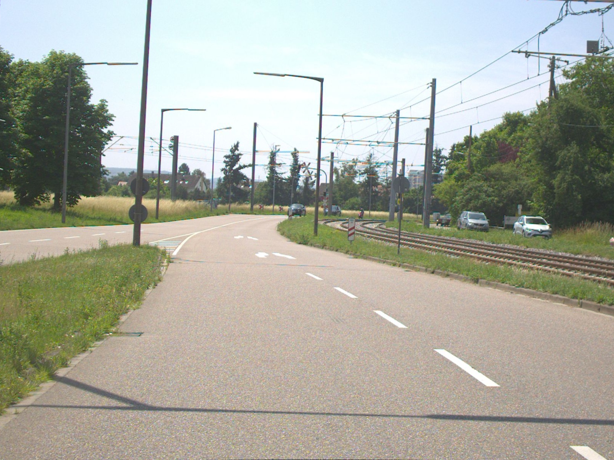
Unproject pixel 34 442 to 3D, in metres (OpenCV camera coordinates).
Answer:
(-1.75, 1.35, 8.44)

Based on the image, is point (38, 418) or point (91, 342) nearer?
point (38, 418)

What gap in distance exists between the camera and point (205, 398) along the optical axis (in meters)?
10.5

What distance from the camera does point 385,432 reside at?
898cm

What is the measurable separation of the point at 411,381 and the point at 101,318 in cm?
569

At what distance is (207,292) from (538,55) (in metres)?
15.9

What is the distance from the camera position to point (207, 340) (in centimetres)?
1514

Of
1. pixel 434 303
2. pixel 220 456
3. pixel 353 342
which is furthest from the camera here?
pixel 434 303

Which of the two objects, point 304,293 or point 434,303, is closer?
point 434,303

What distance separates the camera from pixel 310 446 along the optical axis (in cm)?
841

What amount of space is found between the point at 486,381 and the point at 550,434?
2779mm

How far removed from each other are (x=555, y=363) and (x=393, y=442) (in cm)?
519

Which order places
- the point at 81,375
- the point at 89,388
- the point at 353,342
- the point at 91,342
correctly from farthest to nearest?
the point at 353,342 > the point at 91,342 > the point at 81,375 > the point at 89,388

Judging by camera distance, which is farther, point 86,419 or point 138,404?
point 138,404

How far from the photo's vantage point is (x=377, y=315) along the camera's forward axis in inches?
761

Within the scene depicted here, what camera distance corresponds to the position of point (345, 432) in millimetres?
8929

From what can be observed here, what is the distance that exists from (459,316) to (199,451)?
37.7ft

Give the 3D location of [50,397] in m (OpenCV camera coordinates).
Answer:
(-2.02, 1.31, 10.38)

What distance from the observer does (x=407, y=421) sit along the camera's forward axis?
30.9ft

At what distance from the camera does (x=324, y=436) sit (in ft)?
28.9

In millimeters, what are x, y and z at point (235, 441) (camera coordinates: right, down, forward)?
(-468, 1372, 8609)

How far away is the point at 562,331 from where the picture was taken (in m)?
17.3

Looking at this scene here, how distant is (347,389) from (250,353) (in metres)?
2.78
